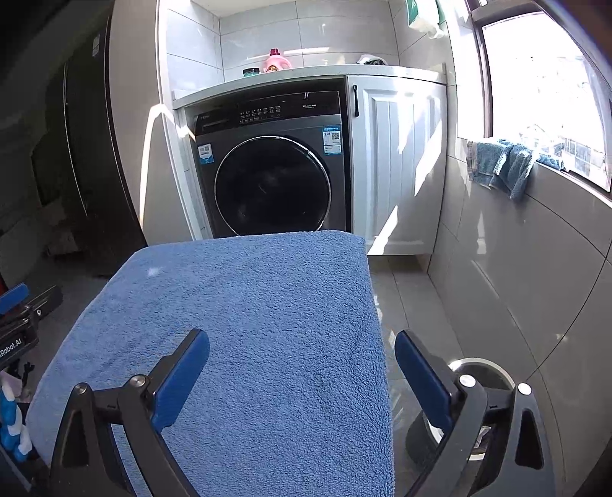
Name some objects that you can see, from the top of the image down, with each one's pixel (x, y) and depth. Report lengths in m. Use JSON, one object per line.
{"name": "white cabinet", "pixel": [397, 125], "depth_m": 0.722}
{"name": "black washing machine", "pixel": [274, 164], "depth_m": 0.819}
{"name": "blue cloth", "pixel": [290, 397], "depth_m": 0.222}

